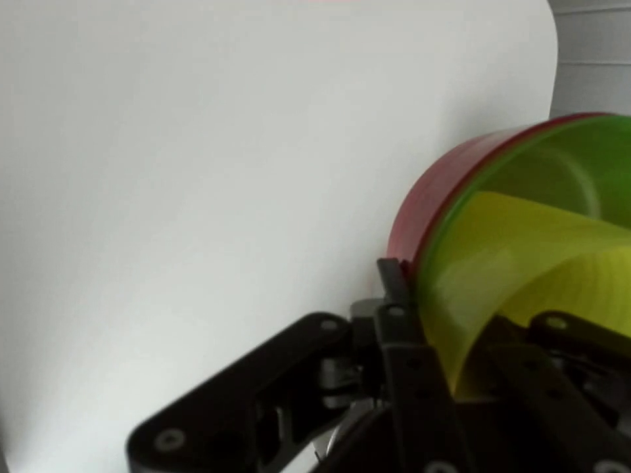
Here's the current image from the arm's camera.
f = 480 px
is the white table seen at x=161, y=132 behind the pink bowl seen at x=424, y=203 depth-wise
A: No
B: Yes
B
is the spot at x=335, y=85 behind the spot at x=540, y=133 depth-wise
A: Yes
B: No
A
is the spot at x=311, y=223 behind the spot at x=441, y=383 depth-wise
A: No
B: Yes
B
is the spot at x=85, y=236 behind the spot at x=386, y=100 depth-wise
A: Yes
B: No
B
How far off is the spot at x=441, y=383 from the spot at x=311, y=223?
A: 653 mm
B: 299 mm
B
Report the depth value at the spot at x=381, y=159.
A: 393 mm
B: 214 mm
A
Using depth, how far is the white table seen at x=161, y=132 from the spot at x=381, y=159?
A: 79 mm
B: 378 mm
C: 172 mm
C
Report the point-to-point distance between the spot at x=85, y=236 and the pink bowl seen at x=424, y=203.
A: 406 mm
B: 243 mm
B
